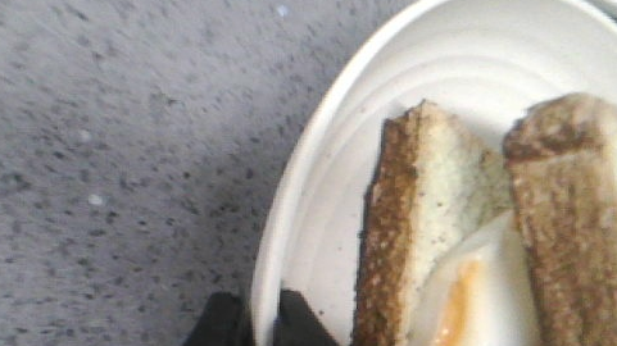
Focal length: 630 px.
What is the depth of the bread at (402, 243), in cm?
16.3
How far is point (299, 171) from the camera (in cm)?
12.2
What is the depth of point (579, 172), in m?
0.130
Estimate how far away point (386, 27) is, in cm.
14.3
